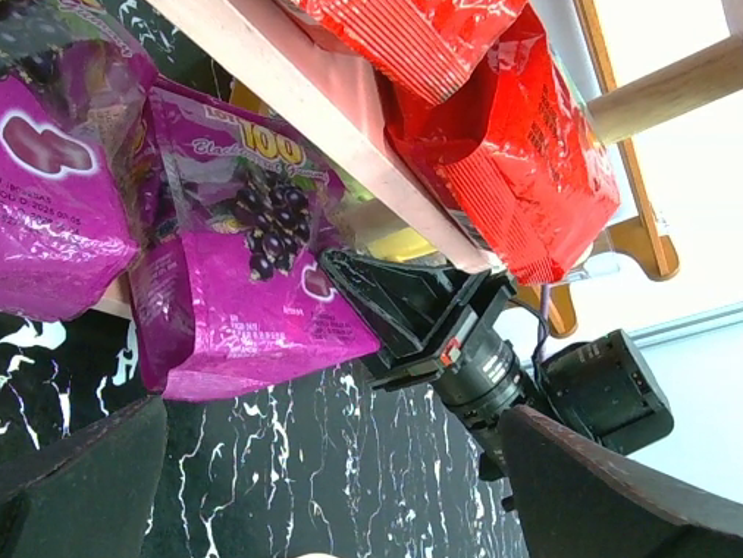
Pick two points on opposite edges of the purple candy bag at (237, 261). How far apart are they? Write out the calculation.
Real span ~ 15.5 cm
Edges: (200, 94), (265, 384)
Apparent span = sqrt((265 - 200)**2 + (384 - 94)**2) = 297 px
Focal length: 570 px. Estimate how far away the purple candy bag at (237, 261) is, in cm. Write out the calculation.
Distance from the camera = focal length * real span / apparent span = 570 * 15.5 / 297 = 29.7 cm
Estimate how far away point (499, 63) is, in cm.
19.7
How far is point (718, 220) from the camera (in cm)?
80.6
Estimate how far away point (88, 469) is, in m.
0.099
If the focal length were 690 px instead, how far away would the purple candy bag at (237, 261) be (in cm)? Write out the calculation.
Distance from the camera = focal length * real span / apparent span = 690 * 15.5 / 297 = 36.0 cm
